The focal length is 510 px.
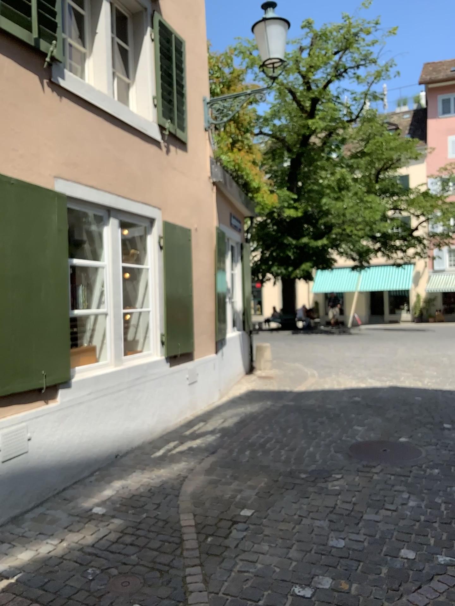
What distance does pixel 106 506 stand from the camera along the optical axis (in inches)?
141

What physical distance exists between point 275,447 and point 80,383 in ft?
6.26

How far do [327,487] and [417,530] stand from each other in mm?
807

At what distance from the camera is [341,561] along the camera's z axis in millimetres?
2840

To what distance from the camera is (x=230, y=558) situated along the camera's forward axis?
9.59ft

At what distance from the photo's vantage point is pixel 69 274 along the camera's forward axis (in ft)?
13.7

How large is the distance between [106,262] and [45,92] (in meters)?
1.59

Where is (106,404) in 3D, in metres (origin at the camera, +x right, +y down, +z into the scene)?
(-1.07, 0.91, 4.47)

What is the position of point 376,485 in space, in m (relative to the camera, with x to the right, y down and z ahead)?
(1.13, 1.40, 3.88)

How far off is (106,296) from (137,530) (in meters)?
2.26

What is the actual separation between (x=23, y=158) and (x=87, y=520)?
2.54 m

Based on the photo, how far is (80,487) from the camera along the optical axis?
3.89 metres

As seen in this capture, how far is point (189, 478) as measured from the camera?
409 cm

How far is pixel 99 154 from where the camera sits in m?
4.55

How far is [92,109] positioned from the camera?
176 inches

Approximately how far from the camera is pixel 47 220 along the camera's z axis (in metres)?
3.77

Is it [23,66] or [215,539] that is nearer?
[215,539]

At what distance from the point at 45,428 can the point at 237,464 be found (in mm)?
1631

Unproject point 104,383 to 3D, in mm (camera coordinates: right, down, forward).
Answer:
(-1059, 702, 4355)
